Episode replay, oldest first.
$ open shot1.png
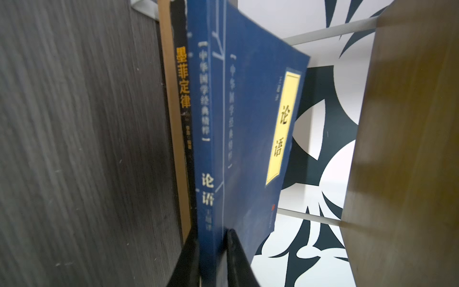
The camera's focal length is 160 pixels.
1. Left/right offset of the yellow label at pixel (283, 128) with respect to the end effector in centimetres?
6.1 to the right
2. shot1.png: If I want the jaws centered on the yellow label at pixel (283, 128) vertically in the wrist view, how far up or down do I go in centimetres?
3.4 up
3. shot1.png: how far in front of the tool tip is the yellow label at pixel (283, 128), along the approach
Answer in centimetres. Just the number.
7.6
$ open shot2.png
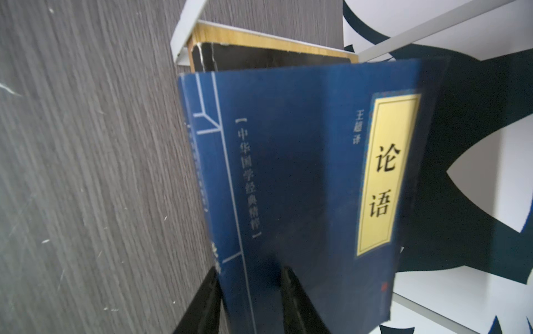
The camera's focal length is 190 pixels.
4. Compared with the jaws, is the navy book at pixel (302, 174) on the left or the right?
right
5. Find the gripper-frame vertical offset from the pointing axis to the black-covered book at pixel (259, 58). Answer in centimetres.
9.3 up
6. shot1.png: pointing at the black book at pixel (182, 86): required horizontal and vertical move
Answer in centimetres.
2.5 to the left, 7.1 up
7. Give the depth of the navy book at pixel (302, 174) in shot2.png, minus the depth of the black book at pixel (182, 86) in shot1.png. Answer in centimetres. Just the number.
-2.3
